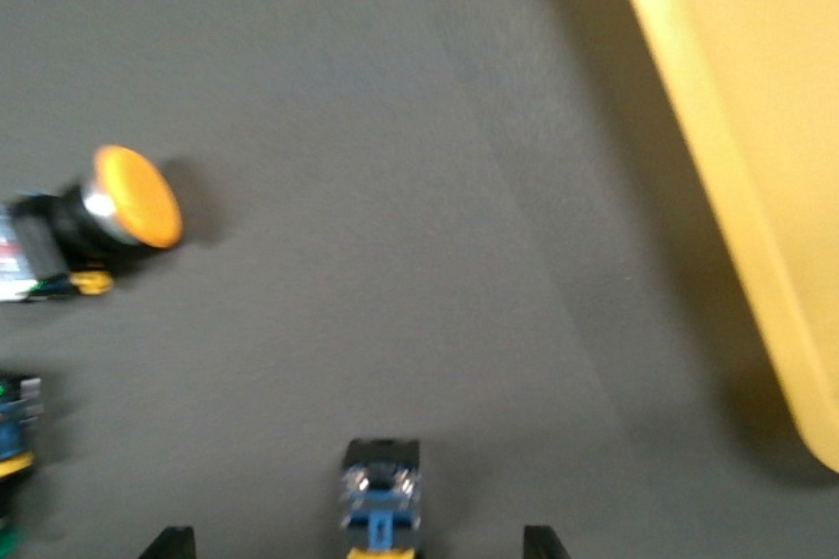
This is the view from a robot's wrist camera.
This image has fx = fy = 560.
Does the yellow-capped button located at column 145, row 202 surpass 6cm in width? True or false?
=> False.
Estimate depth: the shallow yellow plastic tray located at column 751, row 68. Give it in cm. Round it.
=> Approximately 21cm.
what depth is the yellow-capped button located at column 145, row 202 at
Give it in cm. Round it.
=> Approximately 20cm.
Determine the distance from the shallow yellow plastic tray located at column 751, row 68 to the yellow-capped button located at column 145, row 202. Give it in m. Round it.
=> Approximately 0.23m.
